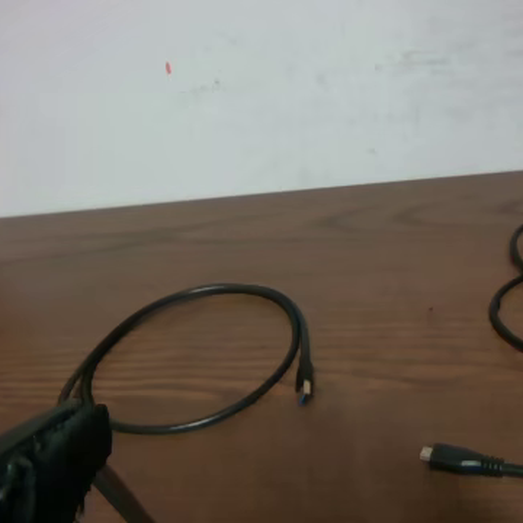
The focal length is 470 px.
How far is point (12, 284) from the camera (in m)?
0.503
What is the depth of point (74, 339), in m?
0.410
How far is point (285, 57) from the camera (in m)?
0.547
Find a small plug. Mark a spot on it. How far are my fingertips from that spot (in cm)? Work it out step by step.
Where the fingertips would meet: at (326, 429), depth ≈ 9.5 cm
Small plug: at (449, 458), depth ≈ 26.9 cm
Ahead = object depth - fingertip depth = 26.9 - 9.5 = 17.4 cm
Right of the fingertips ≈ 6.9 cm
Down from the fingertips ≈ 7.9 cm
Total distance = √(ahead² + right² + down²) = √(17.4² + 6.9² + 7.9²) = 20.3 cm
